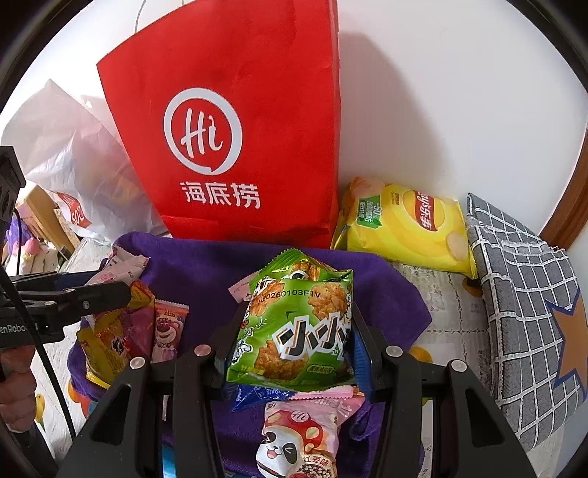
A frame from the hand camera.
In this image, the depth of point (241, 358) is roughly 7.1 centimeters.
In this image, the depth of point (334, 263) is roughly 21.7 centimeters.
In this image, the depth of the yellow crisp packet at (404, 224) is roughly 22.9 centimeters.
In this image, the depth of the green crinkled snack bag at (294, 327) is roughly 7.5 centimeters.
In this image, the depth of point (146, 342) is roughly 17.5 centimeters.
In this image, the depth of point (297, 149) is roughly 15.4 centimeters.
